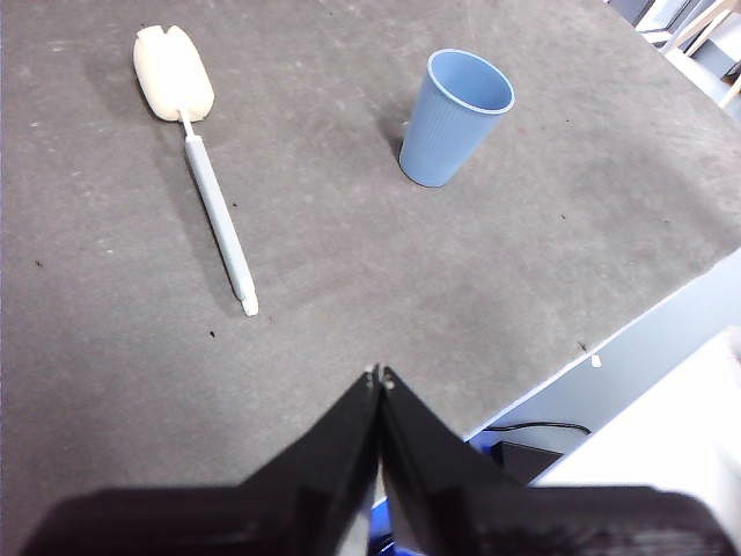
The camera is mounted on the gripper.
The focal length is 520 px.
(1) Move the jaws to point at the blue cup: how far each way?
(a) right 62 mm, down 52 mm (b) right 62 mm, up 52 mm (c) left 62 mm, up 52 mm (d) left 62 mm, down 52 mm
Solution: b
(2) Relative to where the hand is now, is the handle left or right?
(a) left (b) right
Solution: a
(3) what is distance of the handle to the camera
(a) 807 mm (b) 395 mm (c) 3370 mm (d) 1649 mm
Solution: b
(4) Looking down the gripper's axis, how far ahead of the tips is the blue cup?
(a) 482 mm (b) 341 mm (c) 241 mm
Solution: b
